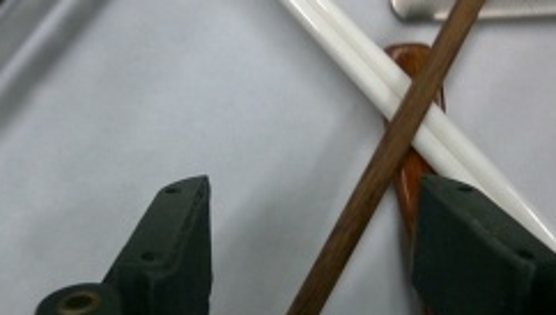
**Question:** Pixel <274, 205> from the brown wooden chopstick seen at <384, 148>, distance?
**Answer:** 3.3 cm

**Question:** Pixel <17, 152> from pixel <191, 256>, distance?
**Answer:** 7.9 cm

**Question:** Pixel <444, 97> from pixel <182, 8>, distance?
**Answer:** 7.6 cm

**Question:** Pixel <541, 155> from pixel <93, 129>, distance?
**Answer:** 12.1 cm

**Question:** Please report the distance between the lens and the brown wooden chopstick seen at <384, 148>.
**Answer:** About 13.1 cm.

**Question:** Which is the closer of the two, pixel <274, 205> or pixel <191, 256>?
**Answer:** Pixel <191, 256> is closer to the camera.

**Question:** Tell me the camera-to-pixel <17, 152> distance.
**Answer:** Depth: 13.2 cm.

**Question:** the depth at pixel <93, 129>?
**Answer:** Estimated at 13.4 cm.

